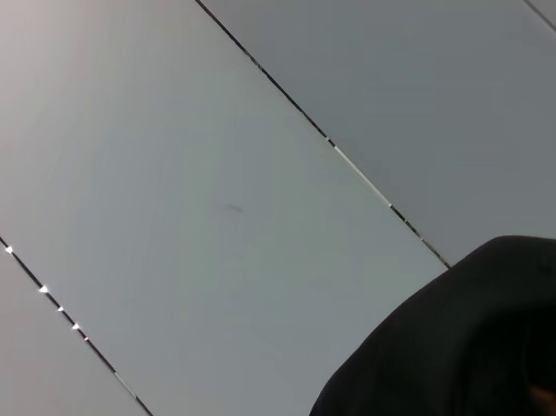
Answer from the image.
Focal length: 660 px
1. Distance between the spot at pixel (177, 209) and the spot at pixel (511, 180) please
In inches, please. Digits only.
16.6
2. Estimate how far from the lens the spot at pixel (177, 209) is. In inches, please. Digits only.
34.6
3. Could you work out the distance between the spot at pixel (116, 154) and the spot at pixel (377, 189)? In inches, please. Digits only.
14.2
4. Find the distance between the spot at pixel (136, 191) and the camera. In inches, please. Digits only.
34.6
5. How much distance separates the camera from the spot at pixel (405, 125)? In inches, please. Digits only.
31.1
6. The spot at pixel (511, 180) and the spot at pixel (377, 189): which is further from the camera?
spot at pixel (377, 189)
